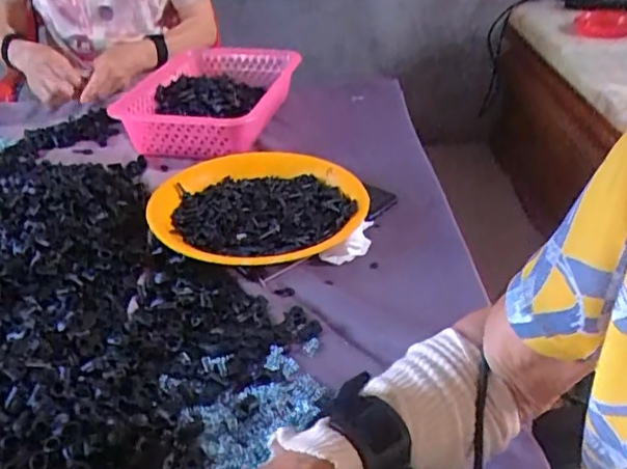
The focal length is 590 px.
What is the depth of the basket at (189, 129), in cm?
94.1
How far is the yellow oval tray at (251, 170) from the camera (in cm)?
69.0
